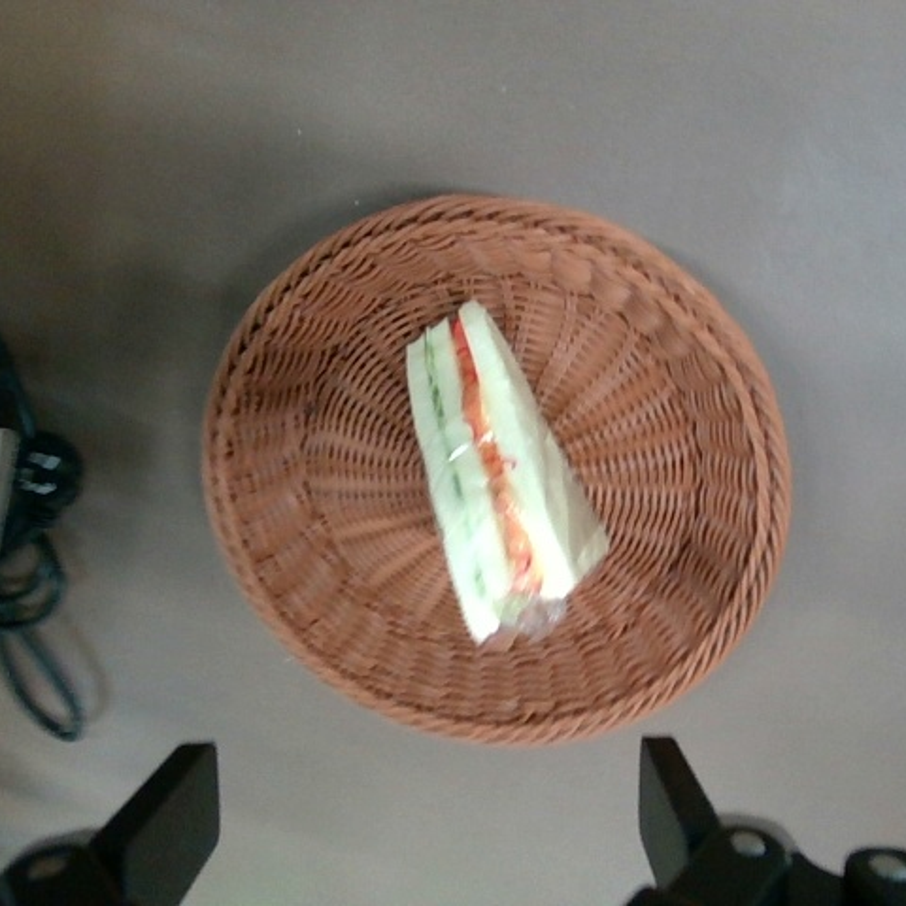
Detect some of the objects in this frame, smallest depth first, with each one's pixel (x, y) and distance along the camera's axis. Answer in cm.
1. wrapped sandwich: [520, 533]; 30.2 cm
2. wicker basket: [667, 414]; 38.2 cm

